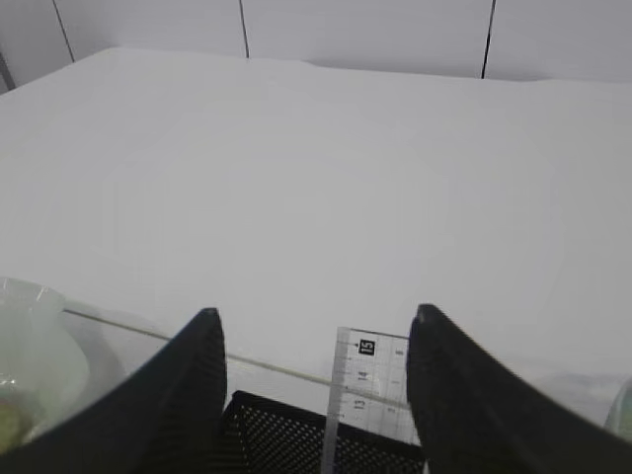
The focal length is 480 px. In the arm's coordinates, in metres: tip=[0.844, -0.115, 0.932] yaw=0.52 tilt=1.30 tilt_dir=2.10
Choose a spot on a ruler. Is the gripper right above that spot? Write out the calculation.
Ruler: at (367, 385)
Going straight down, the gripper lands at: (321, 445)
Offset right in the picture ≈ 0.016 m
Offset up in the picture ≈ 0.009 m
Picture right, in the arm's axes = (cos(yaw), sin(yaw)) = (cos(0.52), sin(0.52)) = (0.868, 0.497)
Picture up, in the arm's axes = (-sin(yaw), cos(yaw)) = (-0.497, 0.868)
Move = offset right × picture right + offset up × picture up = 0.016 × (0.868, 0.497) + 0.009 × (-0.497, 0.868) = (0.009, 0.016) m
Goal = tip + move = (0.844, -0.115) + (0.009, 0.016) = (0.853, -0.099) m
Length of the move = √(0.009² + 0.016²) = 0.018 m
Lined up (within 0.02 m)? 0.018 < 0.02, so yes
